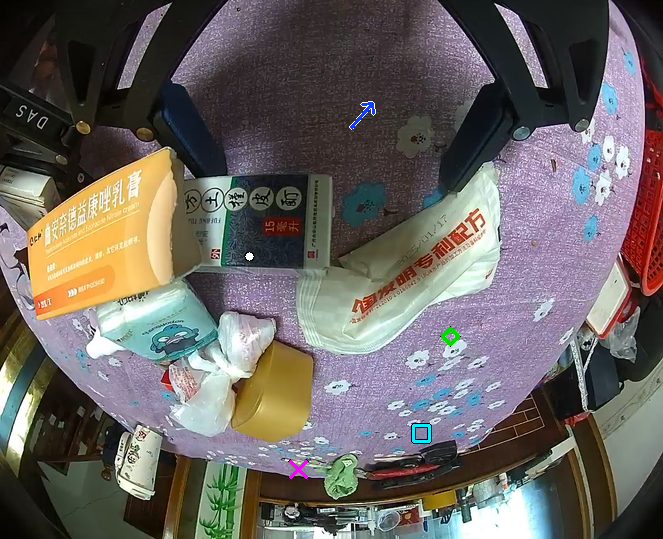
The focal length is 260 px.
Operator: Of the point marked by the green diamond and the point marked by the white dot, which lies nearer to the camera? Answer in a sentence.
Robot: The point marked by the white dot is nearer the lens.
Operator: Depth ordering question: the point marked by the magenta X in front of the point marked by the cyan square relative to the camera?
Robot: No
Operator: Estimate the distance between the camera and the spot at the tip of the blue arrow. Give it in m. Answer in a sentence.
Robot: It's 0.094 m away.
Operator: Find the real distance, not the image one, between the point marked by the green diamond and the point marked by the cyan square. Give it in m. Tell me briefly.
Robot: Best guess: 0.229 m.
